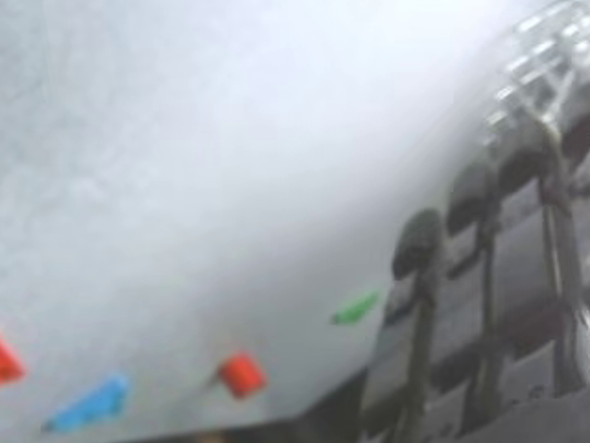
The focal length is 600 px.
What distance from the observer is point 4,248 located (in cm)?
26.4

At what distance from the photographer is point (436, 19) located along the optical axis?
0.304 m

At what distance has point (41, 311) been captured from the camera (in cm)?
31.3

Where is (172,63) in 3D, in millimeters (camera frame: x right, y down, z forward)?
(-40, -53, 238)

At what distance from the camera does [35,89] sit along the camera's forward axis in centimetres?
21.6

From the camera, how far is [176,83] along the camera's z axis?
0.247 meters

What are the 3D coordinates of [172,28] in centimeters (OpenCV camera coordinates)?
(-3.8, -6.1, 22.7)

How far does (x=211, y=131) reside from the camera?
10.98 inches

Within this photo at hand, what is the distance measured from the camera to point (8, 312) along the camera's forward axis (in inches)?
11.76

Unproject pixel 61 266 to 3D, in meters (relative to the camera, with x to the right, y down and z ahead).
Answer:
(-0.099, 0.022, 0.294)

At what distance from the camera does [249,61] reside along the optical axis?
0.259 m

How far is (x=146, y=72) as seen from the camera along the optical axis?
23.5 cm

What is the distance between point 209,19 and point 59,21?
1.93 inches
